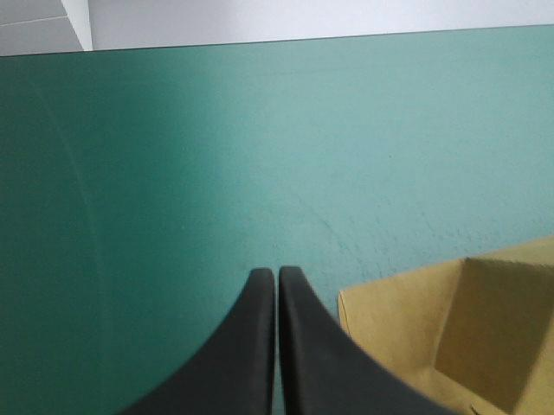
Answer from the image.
| sensor-to-point (337, 388) distance | 64 mm |
| straight-line distance point (286, 56) to point (510, 210) | 300 mm |
| excess range of point (286, 56) relative to point (24, 222) | 125 mm |
| point (207, 78) depth (from camera) | 495 mm |
| distance camera to point (454, 60) | 533 mm |
